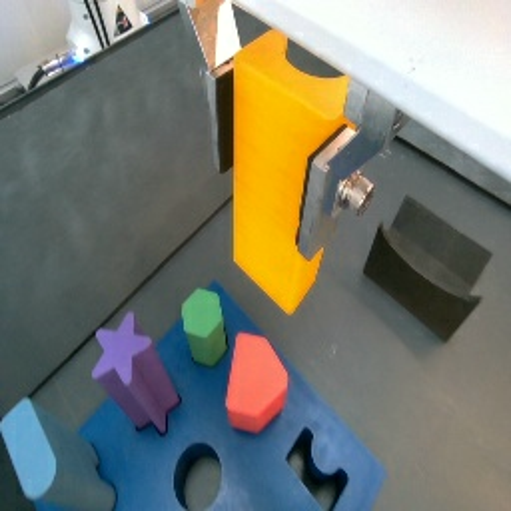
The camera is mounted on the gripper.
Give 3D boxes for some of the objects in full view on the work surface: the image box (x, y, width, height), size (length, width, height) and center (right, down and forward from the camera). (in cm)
1. black curved block: [363, 198, 128, 141], [11.7, 11.0, 6.6], [22.5, 0.1, 40.7] cm

